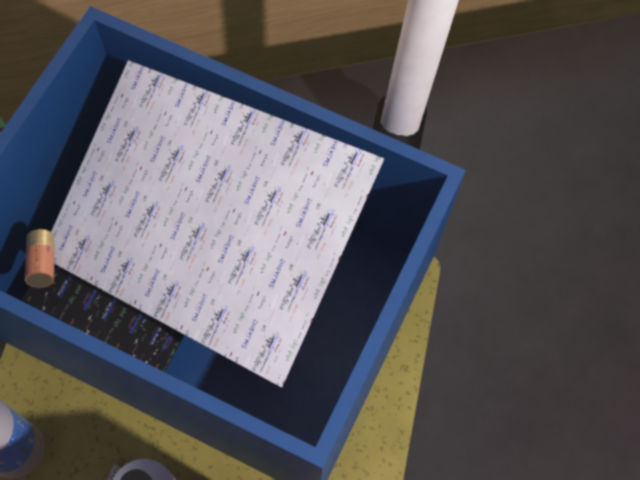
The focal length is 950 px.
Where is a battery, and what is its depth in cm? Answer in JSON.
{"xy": [39, 258], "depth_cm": 88.6}
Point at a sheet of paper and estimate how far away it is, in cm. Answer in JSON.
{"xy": [212, 216], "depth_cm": 85.3}
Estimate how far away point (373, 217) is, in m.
1.02
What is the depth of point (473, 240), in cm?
108.3
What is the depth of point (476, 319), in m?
1.05
